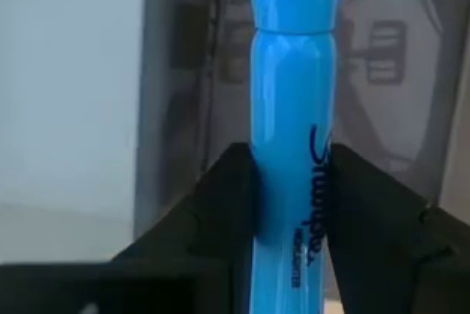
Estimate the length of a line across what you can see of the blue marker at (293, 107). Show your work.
Physical size ~ 1.6 cm
Edges: (249, 107), (333, 107)
Size in pixels = 333 - 249 = 84 px
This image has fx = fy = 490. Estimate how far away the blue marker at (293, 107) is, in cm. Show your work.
Depth = focal length * physical size / size in pixels = 490 * 1.6 / 84 = 9.3 cm
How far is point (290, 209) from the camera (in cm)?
9.1
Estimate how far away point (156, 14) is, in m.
0.175
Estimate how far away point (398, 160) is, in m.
0.240
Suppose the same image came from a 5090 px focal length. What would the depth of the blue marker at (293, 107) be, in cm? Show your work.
Depth = focal length * physical size / size in pixels = 5090 * 1.6 / 84 = 97.0 cm
